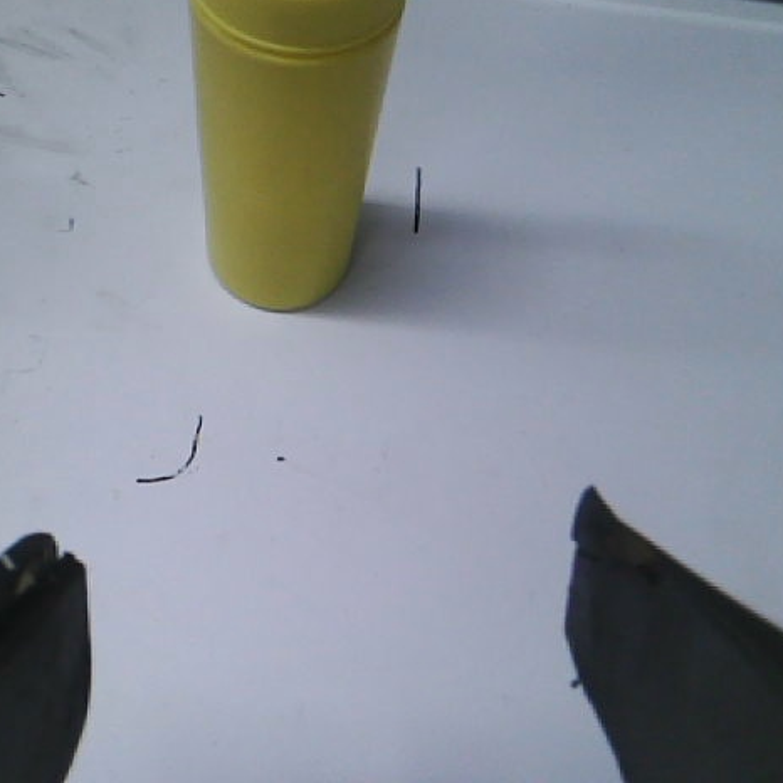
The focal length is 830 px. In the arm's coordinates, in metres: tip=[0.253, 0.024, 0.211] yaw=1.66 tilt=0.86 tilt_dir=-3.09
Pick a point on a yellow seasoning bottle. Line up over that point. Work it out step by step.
Yellow seasoning bottle: pixel (294, 51)
Where the gripper would land: (305, 725)
Error right in the image ~ -0.003 m
Error up in the image ~ 0.149 m
Image right, in the arm's axes = (cos(yaw), sin(yaw)) = (cos(1.66), sin(1.66)) = (-0.089, 0.996)
Image up, in the arm's axes = (-sin(yaw), cos(yaw)) = (-0.996, -0.089)
Move = error right * image right + error up * image up = -0.003 * (-0.089, 0.996) + 0.149 * (-0.996, -0.089) = (-0.148, -0.016) m
Goal = tip + move = (0.253, 0.024) + (-0.148, -0.016) = (0.105, 0.008) m
Distance to move = sqrt((-0.148)**2 + (-0.016)**2) = 0.149 m
Lined up before the move (within 0.02 m)? 0.149 >= 0.02, so no
